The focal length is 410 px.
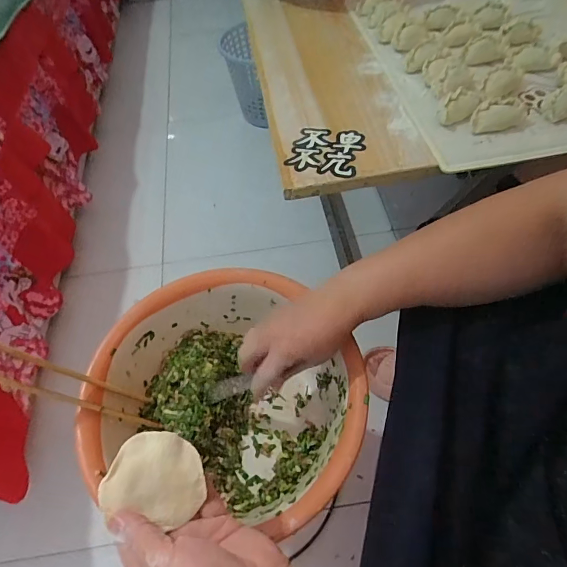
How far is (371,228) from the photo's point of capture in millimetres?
1051

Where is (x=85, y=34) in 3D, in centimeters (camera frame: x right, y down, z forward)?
(-63.1, -79.5, 130.6)

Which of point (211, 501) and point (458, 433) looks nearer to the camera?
point (211, 501)

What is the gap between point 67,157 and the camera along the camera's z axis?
108.8 centimetres

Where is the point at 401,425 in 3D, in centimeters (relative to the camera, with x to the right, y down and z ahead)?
(11.8, 14.2, 41.0)

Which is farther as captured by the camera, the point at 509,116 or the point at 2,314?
the point at 2,314

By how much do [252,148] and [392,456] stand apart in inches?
42.81

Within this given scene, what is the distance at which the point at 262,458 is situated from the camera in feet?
1.579

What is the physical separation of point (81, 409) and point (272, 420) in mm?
215

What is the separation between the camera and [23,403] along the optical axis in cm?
74.6

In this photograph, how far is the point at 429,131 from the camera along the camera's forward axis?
44.5 centimetres

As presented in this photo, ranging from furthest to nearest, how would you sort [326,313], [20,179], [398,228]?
[398,228], [20,179], [326,313]

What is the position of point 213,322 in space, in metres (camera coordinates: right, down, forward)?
(-0.093, 0.052, 0.543)

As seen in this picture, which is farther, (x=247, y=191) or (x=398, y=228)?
(x=247, y=191)

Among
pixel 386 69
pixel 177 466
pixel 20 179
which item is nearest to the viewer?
pixel 177 466

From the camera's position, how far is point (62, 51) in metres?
1.166

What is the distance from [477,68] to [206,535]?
0.559 m

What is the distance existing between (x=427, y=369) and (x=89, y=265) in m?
0.900

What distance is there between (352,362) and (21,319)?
2.162 feet

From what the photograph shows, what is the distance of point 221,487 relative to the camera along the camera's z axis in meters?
0.455

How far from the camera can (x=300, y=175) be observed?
0.421 meters

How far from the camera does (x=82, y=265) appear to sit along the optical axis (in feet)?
3.386

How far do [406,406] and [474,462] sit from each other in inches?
3.06
